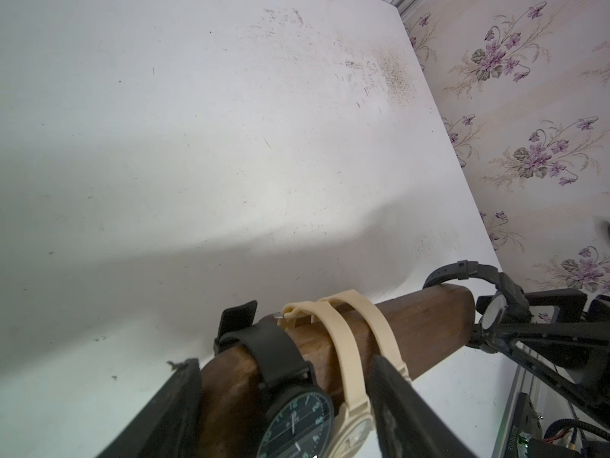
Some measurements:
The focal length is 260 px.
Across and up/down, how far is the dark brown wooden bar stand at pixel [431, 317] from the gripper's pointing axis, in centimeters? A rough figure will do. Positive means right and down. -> 10, 5
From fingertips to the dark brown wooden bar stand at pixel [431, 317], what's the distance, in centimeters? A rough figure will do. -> 14
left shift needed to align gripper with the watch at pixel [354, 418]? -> no
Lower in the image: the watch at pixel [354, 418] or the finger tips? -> the watch at pixel [354, 418]
